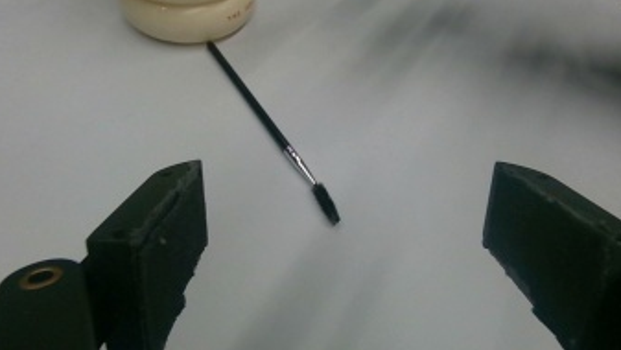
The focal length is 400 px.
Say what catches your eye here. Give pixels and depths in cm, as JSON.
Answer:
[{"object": "brush", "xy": [277, 133], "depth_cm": 25.2}]

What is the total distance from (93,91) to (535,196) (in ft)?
0.876

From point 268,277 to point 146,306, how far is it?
13.9cm

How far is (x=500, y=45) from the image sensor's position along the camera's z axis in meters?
0.336

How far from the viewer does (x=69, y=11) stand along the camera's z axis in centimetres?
30.2

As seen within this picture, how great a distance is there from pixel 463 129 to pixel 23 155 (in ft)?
0.908

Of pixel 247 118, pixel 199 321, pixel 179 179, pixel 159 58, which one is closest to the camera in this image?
pixel 179 179

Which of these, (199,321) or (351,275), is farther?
(351,275)

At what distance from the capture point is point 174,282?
8.0cm

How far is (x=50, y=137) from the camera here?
0.238m

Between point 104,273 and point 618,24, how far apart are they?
47.8cm

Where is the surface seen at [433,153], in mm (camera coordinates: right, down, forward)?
(81, -14, 262)

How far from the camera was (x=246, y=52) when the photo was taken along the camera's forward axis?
29.8 cm

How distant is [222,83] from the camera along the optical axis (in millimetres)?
277

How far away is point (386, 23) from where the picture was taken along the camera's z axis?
33.7cm

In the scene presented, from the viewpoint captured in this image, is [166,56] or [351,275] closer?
[351,275]

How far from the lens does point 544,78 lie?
318 mm

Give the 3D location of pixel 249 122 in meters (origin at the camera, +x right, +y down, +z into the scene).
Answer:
(-0.040, -0.034, 0.260)
